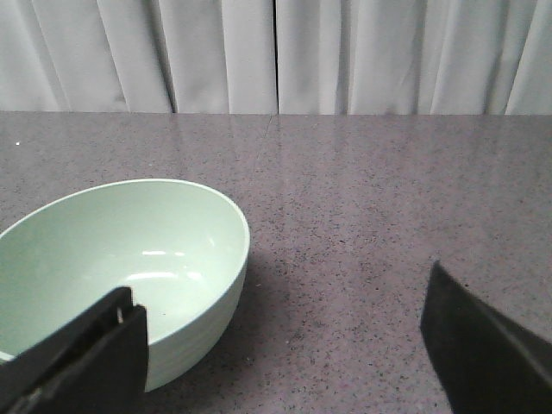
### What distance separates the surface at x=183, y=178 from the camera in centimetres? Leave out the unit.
59.7

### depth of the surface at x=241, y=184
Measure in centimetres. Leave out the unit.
57.6

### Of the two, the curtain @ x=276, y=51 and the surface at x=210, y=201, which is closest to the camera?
surface at x=210, y=201

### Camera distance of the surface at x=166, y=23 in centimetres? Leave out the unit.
70.4

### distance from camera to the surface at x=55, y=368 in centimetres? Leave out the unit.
7.6

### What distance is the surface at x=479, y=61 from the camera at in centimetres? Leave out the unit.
67.8

